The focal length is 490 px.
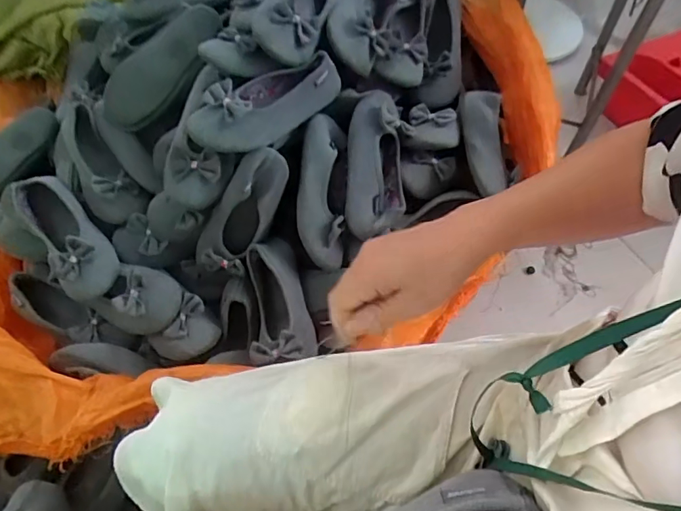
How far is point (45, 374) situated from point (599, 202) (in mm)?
713

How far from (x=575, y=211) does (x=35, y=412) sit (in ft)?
2.280

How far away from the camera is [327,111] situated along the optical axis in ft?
2.645

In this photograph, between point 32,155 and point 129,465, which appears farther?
point 32,155

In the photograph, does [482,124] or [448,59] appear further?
[448,59]

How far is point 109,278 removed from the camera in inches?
29.86

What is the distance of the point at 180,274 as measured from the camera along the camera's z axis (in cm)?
83.7

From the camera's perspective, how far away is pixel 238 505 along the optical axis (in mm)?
404

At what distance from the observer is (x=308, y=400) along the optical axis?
416mm

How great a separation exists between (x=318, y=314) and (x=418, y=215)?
218 mm

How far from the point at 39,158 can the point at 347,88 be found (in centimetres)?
71.2

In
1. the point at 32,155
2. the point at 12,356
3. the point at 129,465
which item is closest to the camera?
the point at 129,465

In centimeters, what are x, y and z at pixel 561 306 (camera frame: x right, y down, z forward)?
(44.9, 10.3, 100.0)

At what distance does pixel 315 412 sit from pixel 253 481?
0.239ft

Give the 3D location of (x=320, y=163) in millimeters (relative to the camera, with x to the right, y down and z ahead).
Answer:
(-31, -146, 782)

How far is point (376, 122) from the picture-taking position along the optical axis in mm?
769

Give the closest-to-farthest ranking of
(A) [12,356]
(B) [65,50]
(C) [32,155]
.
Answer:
(A) [12,356] → (C) [32,155] → (B) [65,50]

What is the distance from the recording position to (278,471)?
39.6 cm

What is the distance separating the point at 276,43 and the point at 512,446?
637mm

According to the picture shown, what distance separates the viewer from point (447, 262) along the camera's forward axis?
1.200 ft

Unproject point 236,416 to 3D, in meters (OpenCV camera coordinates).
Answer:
(-0.086, 0.133, 0.409)

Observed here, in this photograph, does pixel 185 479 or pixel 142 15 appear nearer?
pixel 185 479

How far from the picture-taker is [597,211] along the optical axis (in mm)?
393
